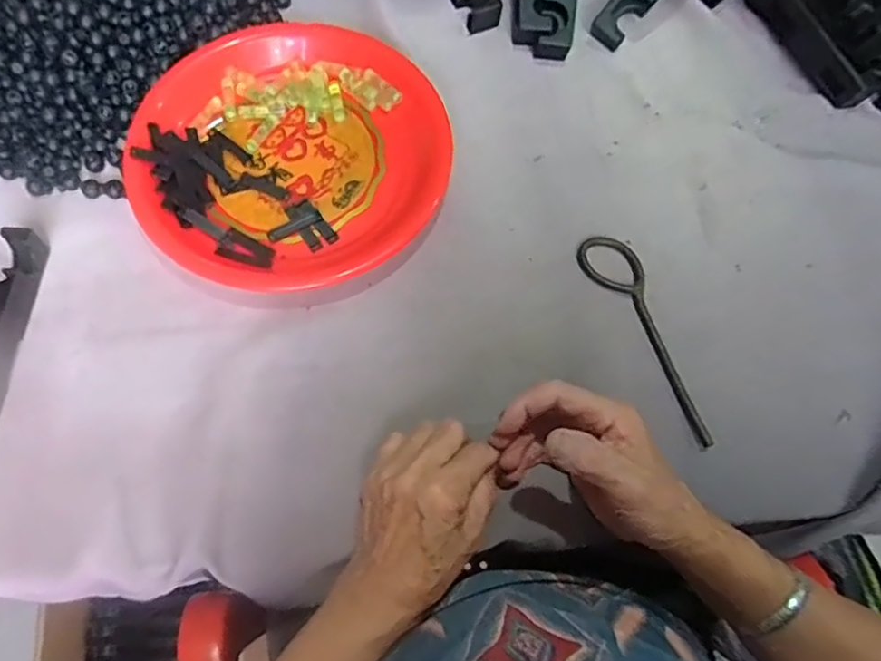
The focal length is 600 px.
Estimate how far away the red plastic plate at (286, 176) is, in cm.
49.8
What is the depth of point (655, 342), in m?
0.43
